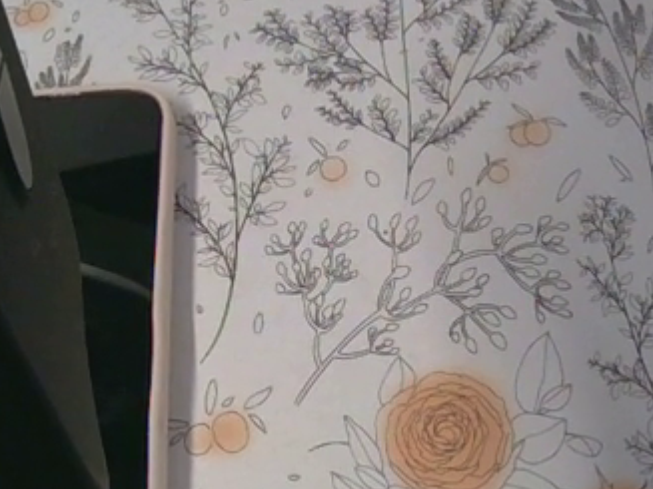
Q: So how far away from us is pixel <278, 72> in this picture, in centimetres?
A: 31 centimetres.
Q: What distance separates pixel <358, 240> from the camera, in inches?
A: 11 inches.
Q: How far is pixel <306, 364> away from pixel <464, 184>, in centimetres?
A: 8 centimetres.
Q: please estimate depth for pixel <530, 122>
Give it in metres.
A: 0.29 metres.
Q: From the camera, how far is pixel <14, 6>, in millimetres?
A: 328 millimetres.
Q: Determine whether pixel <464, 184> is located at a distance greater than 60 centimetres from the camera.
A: Nope.
